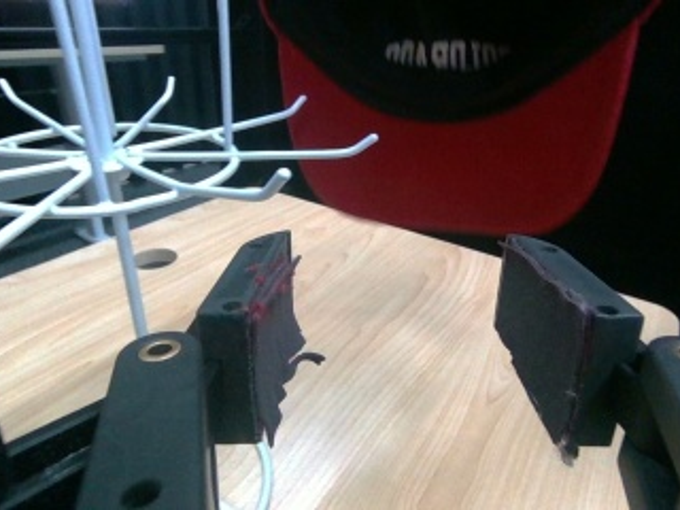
Input: Which of these two is further from the camera: the spot at pixel (647,192), the spot at pixel (608,481)?
Output: spot at pixel (647,192)
Input: what is distance of the spot at pixel (468,321) to the camera
Measure in centimetres. Number only.
Output: 44.2
Input: what is distance of the spot at pixel (447,264) to the camera
Measure in centimetres. Number only.
Output: 54.2
Input: Find the depth of the spot at pixel (500,398). Measure in centimetres. Number only.
Output: 35.3
Input: So how far is the spot at pixel (468,321) from the spot at pixel (608,481) (centimetres)? Number only.
Output: 18.0
Input: How far is the spot at pixel (230,232) from where the picture was taken (centimetres)? Number only.
Output: 59.7
Input: Not the pixel distance, the real one: how far is the spot at pixel (230,232) from the spot at pixel (175,355) (centimetres)? Number only.
Output: 54.2
Input: Depth reading at the spot at pixel (175,355) (centimetres)? Number only.
Output: 6.9
